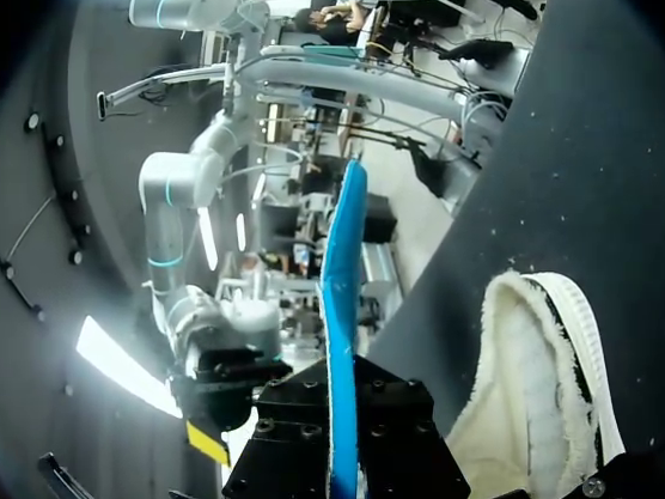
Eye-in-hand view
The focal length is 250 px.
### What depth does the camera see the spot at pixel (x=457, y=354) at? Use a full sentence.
The spot at pixel (x=457, y=354) lies at roughly 0.242 metres from the camera.

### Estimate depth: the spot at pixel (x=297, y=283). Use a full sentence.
Relative to the camera, the spot at pixel (x=297, y=283) sits at a depth of 2.285 metres.

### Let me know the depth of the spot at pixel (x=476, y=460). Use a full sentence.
The estimated depth of the spot at pixel (x=476, y=460) from the camera is 0.091 metres.

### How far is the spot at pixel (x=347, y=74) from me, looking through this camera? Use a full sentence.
The photo places the spot at pixel (x=347, y=74) at a depth of 0.729 metres.

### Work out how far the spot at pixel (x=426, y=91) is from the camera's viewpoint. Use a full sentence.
Seen from the camera, the spot at pixel (x=426, y=91) lies at a depth of 0.778 metres.

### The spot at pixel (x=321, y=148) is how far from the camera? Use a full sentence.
In camera coordinates, the spot at pixel (x=321, y=148) has a depth of 4.551 metres.

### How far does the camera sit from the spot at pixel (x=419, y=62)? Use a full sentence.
Along the camera's viewing axis, the spot at pixel (x=419, y=62) is 1.624 metres out.

